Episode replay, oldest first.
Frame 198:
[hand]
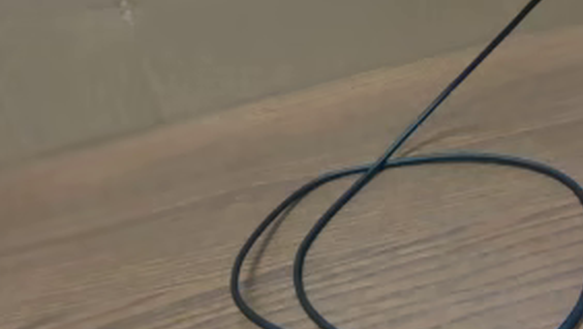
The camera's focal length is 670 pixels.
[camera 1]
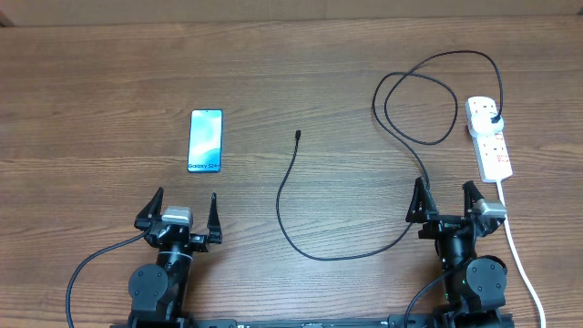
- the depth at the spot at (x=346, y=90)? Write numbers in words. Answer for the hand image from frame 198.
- Sixty centimetres
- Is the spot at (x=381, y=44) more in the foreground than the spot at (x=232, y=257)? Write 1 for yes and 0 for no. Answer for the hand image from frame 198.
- 0
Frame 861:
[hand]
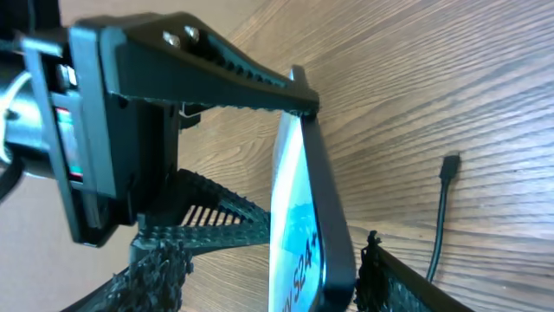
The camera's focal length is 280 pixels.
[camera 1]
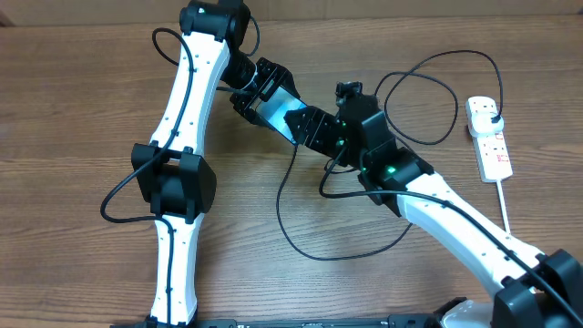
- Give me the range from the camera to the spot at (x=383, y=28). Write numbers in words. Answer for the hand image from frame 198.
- Sixty-one centimetres
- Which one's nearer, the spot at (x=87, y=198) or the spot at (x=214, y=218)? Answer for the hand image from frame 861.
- The spot at (x=87, y=198)
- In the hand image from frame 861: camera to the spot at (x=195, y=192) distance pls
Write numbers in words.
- Eighteen centimetres
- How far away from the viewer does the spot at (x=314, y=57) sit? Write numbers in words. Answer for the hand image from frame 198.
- Sixty-two centimetres
